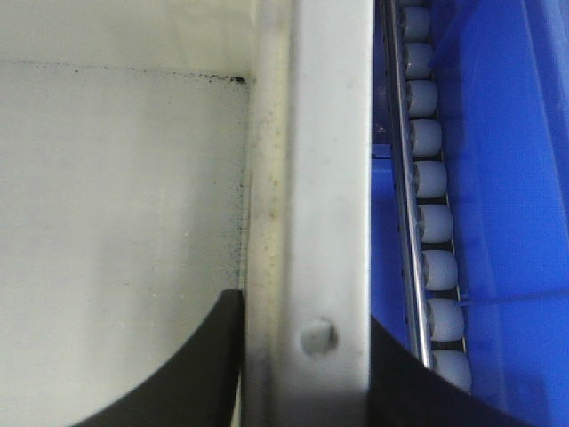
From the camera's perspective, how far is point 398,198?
1.080 feet

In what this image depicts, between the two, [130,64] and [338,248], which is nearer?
[338,248]

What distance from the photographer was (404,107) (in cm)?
35.1

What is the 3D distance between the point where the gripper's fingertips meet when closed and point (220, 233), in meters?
0.167

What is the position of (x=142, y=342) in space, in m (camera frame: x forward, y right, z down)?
(0.264, -0.085, 0.084)

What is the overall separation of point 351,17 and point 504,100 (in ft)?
0.694

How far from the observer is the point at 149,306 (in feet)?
0.882

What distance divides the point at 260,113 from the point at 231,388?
0.056 meters

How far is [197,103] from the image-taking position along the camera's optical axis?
0.296 meters

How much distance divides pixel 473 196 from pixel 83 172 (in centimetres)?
25.6

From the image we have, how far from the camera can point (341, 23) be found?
7.8cm

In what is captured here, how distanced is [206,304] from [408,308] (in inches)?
5.59

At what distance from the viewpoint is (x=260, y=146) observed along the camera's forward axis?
8.4cm

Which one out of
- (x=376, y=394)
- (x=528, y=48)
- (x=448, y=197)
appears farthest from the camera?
(x=448, y=197)

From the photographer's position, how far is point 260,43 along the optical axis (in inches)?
3.35

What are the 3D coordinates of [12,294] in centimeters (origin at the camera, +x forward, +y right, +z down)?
(26.7, -16.6, 5.5)

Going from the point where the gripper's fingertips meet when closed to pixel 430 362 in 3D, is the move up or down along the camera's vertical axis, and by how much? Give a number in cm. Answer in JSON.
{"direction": "down", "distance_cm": 7.5}

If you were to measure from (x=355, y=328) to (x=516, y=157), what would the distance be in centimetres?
21.1

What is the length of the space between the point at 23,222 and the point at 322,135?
26.3 centimetres

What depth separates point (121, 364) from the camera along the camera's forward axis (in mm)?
261

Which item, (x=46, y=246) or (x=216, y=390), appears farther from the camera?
(x=46, y=246)

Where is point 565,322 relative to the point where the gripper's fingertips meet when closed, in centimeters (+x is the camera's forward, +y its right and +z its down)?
(7.8, 12.6, 2.4)

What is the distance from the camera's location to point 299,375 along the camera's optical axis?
0.072 metres

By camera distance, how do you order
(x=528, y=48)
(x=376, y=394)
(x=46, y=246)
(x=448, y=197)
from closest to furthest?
(x=376, y=394), (x=528, y=48), (x=46, y=246), (x=448, y=197)

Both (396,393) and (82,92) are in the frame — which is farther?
(82,92)

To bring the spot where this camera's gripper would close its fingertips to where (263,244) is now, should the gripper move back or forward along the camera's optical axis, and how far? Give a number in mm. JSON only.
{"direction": "back", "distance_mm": 41}

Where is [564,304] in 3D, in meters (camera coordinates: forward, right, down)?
(0.200, 0.127, 0.046)
